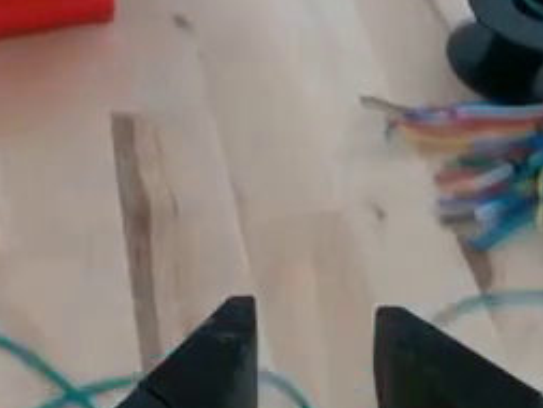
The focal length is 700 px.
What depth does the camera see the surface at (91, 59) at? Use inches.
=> 11.9
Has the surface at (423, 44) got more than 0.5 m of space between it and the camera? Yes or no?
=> No.
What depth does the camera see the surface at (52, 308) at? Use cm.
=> 23.3
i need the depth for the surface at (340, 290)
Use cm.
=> 25.7
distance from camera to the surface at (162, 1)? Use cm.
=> 33.5
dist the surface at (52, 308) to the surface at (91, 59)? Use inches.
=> 4.8
